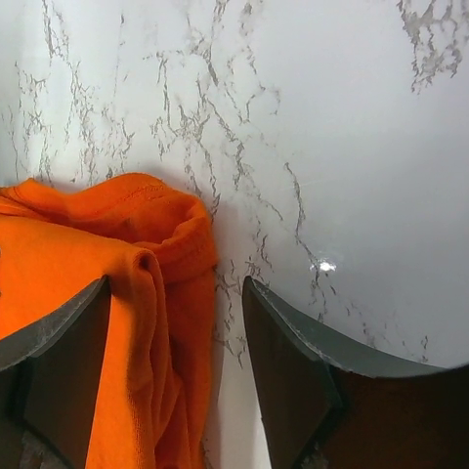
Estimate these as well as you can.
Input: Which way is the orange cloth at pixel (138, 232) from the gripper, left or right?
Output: left
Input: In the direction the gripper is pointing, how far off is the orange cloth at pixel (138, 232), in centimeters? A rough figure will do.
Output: 3 cm
